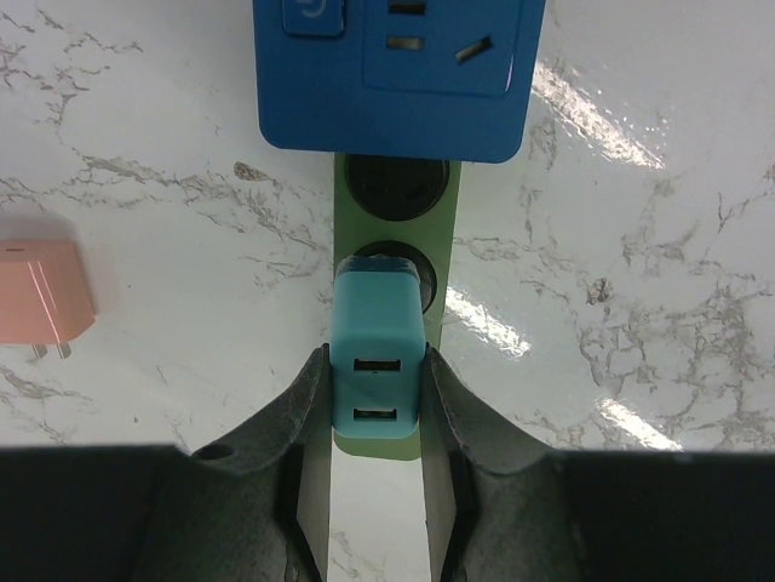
1. If the camera moved only as far as the blue socket adapter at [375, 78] is away, would it still fall short of the green power strip?
yes
2. To touch the green power strip, would the camera have to travel farther than the blue socket adapter is from it?
yes
